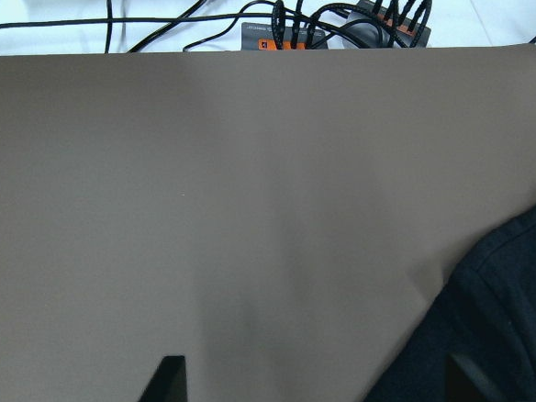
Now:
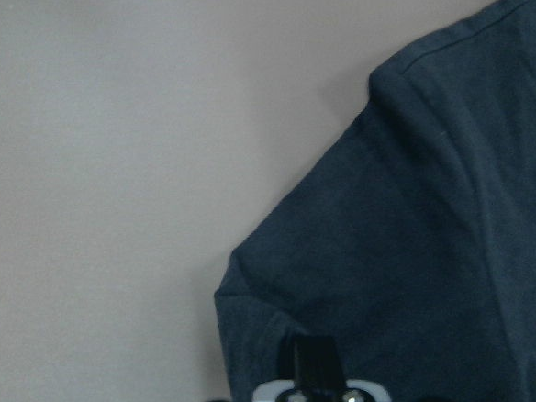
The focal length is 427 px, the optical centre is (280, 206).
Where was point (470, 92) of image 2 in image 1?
[527, 281]
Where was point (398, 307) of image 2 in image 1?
out of view
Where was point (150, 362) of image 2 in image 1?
out of view
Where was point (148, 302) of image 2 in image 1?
out of view
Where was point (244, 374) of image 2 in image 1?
out of view
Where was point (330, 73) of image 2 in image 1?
[416, 257]
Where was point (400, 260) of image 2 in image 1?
out of view
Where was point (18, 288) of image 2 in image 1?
out of view
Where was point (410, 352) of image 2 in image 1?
out of view
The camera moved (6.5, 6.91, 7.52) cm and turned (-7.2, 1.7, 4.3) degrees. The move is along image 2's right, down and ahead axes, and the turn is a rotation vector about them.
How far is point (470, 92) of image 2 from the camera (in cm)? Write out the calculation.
Same point in image 1: (527, 281)
Lens distortion: small
Corrected for the turn = (527, 281) rotated by (7.2, -1.7, -4.3) degrees = (511, 208)
Shift in y = 208 − 92 = 116 px
Pixels from centre = 208 − 206 = 2 px
Depth = (focal length × move down − pixels from centre × move ahead) / shift = (427 × 6.91 − 2 × 7.52) / 116 = (2950.57 − 15.04) / 116 = 2935.53 / 116 = 25.3 cm
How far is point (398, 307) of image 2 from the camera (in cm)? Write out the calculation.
Same point in image 1: out of view, so can't triangulate
Depth by eye ≈ 19.6 cm
